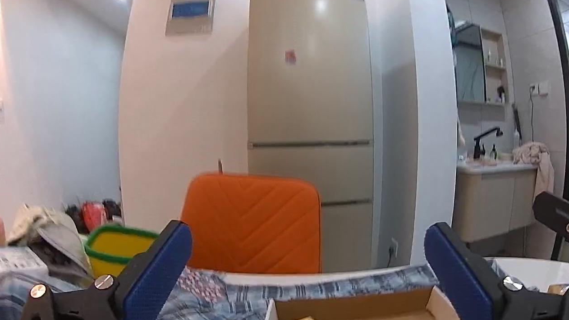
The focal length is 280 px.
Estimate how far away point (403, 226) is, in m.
1.379
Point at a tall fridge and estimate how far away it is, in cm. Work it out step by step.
Location: (308, 50)
Edges: (248, 119), (372, 118)
Span in pixels = sqrt((372 - 248)^2 + (119 - 118)^2) = 124 px
Physical span ≈ 51.9 cm
Depth = focal length * physical span / span in pixels = 280 * 51.9 / 124 = 117.2 cm
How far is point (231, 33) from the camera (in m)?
1.580
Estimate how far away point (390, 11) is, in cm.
148.4
